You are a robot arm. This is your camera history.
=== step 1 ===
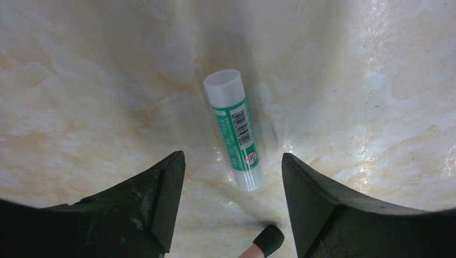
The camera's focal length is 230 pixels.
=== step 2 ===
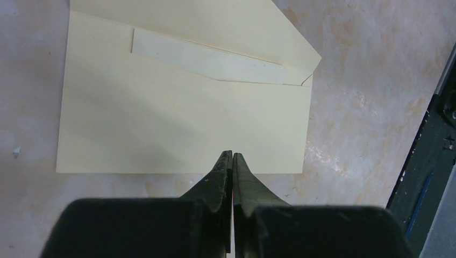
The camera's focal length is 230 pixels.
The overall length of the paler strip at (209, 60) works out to 142 mm.
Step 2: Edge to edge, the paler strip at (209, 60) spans 25 mm.
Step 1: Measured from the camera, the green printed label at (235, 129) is 127 mm away.
